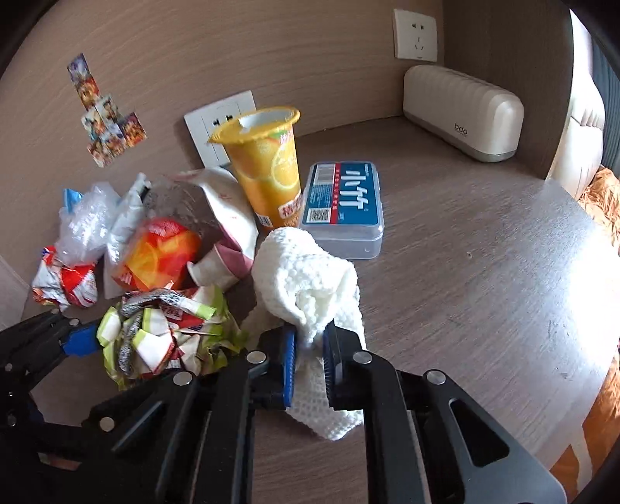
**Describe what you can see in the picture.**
Your black gripper is pinching a white textured cloth over a dark wood-look surface, with crumpled wrappers, a yellow cup, a clear plastic case with a blue label and a white rounded device around it, and wall sockets behind.

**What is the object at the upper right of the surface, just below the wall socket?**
It is a white, rounded, box-shaped device with a small logo on its front.

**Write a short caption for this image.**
A robot gripper holds a white cloth above a bedside surface strewn with crumpled wrappers.

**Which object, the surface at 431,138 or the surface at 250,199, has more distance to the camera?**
the surface at 431,138

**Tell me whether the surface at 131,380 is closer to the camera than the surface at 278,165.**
yes

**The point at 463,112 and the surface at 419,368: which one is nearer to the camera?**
the surface at 419,368

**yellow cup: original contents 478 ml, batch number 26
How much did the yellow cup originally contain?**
478 ml

